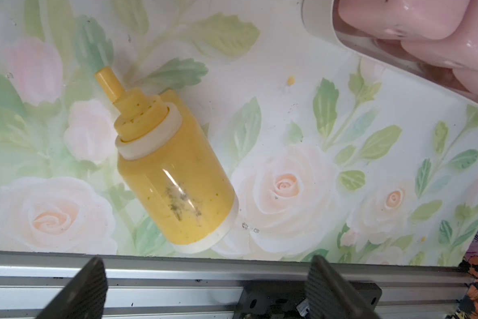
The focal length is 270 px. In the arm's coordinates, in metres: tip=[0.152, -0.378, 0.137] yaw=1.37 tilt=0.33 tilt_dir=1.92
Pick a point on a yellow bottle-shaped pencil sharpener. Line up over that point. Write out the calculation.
Yellow bottle-shaped pencil sharpener: at (171, 170)
Spot straight below the gripper: (186, 206)
Error right in the picture ~ -0.007 m
Error up in the picture ~ 0.018 m
Picture right, in the arm's axes = (cos(yaw), sin(yaw)) = (cos(1.37), sin(1.37)) = (0.199, 0.980)
Picture up, in the arm's axes = (-sin(yaw), cos(yaw)) = (-0.980, 0.199)
Move = error right * picture right + error up * picture up = -0.007 * (0.199, 0.980) + 0.018 * (-0.980, 0.199) = (-0.019, -0.003) m
Goal = tip + move = (0.152, -0.378) + (-0.019, -0.003) = (0.133, -0.381) m
Length of the move = sqrt((-0.019)**2 + (-0.003)**2) = 0.019 m
Already lined up (within 0.02 m)? 0.019 < 0.02, so yes
